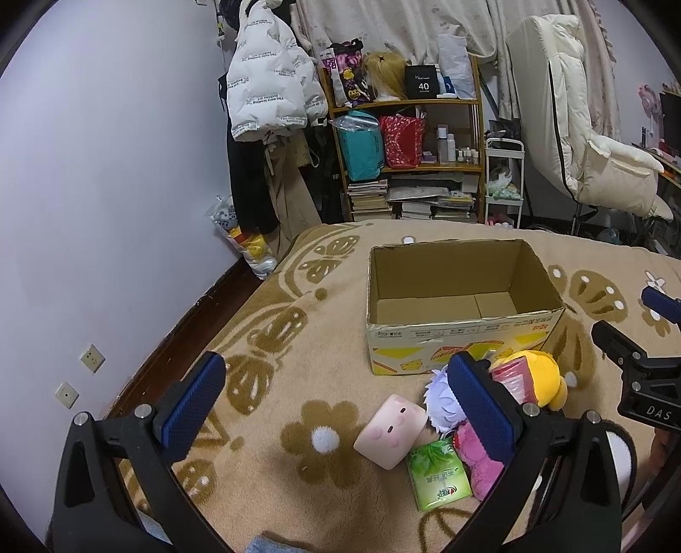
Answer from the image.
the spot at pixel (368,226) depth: 69.1 centimeters
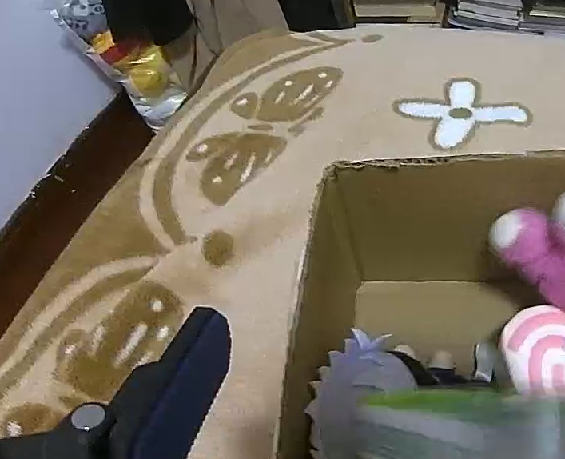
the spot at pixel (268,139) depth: 43.9 centimeters
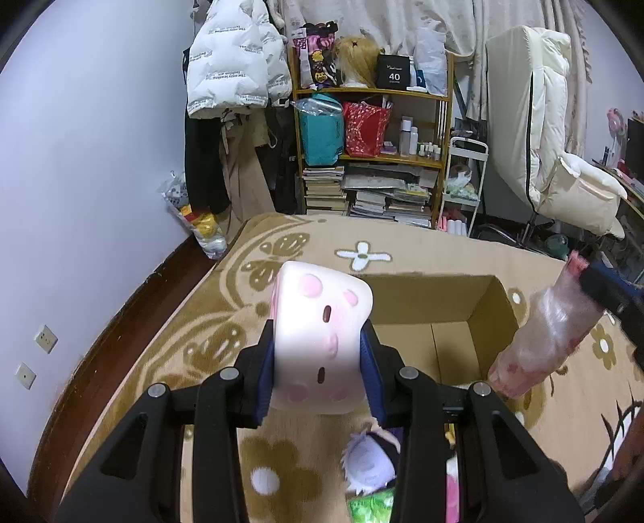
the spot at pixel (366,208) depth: 120.1 centimeters
